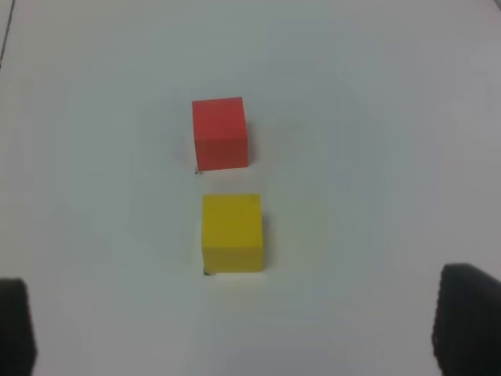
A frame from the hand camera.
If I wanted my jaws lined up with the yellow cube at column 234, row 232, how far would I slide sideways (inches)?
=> right by 0.7 inches
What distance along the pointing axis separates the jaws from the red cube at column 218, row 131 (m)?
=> 0.284 metres
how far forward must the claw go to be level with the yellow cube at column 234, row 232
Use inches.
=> 8.3 inches
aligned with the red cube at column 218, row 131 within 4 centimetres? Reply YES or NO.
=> NO
